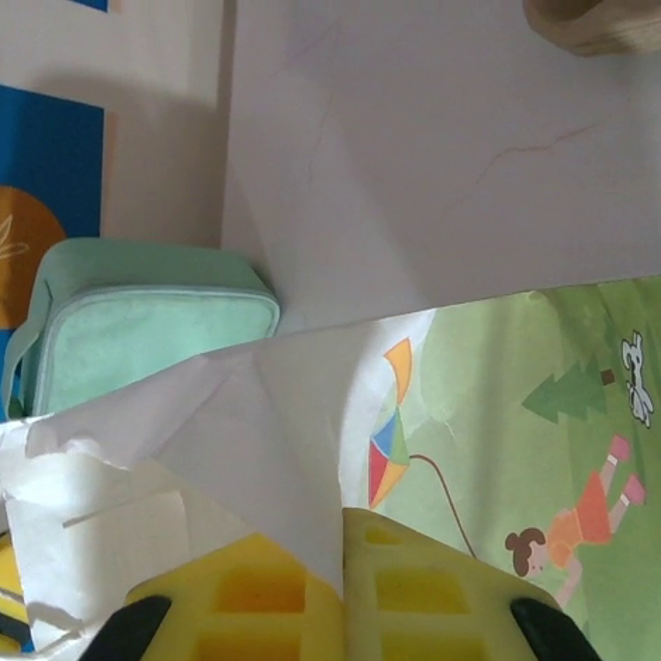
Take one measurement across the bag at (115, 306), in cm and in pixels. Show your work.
Physical size ≈ 24.1 cm
Edge pixels: (7, 345), (244, 260)
Size in the image = √((244 - 7)² + (345 - 260)²) = 252 px
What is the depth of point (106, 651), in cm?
5.4
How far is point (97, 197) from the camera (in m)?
0.674
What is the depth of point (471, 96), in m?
0.397
